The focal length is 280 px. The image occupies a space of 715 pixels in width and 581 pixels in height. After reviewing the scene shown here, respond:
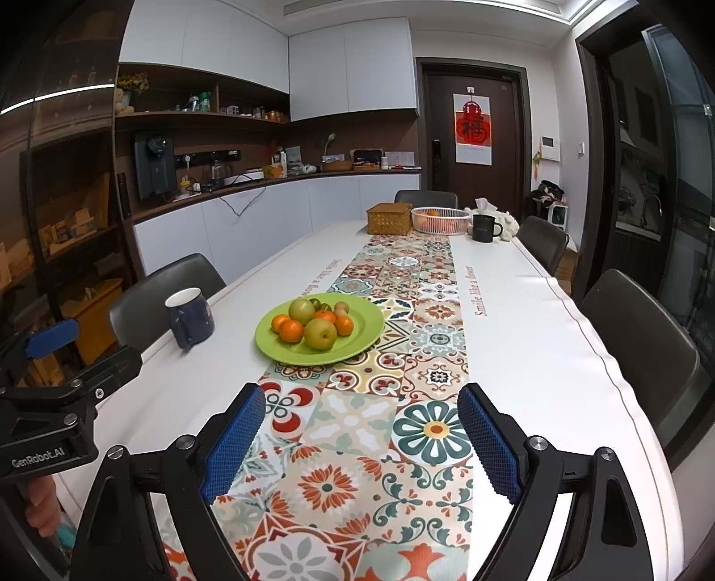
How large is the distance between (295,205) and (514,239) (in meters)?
1.519

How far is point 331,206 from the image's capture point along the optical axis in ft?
6.917

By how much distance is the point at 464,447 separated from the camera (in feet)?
0.836

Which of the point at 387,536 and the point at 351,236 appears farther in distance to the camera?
the point at 351,236

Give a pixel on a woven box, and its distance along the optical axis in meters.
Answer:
(389, 219), 1.007 meters

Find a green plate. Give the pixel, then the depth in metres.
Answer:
[357,342], 0.413 metres

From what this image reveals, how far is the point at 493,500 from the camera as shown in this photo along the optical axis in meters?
0.192

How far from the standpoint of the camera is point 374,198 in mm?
2004

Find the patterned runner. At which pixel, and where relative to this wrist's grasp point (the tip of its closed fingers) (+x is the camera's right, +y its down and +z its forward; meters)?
(393, 357), offset (0.046, 0.037, 0.269)

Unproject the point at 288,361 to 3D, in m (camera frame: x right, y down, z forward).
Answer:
(-0.102, 0.074, 0.369)

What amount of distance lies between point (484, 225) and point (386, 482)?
924mm

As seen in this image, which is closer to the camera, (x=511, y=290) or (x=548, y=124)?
(x=511, y=290)

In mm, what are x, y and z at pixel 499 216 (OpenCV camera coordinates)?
(569, -376, 991)

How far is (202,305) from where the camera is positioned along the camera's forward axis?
0.443m

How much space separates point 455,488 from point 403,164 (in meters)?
2.279

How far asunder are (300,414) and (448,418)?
6.96 inches

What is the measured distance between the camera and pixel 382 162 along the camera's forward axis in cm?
203.3

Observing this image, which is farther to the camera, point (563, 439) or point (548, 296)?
point (548, 296)

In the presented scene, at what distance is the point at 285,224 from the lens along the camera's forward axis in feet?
5.879

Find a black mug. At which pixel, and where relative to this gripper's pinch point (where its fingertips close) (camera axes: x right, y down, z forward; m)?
[484,228], offset (0.445, -0.326, 0.773)

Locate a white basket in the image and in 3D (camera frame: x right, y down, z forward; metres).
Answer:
[440,221], at (0.303, -0.332, 0.990)

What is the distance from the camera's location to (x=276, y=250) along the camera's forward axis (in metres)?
1.717

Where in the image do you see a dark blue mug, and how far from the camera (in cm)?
(190, 317), 42.1 cm
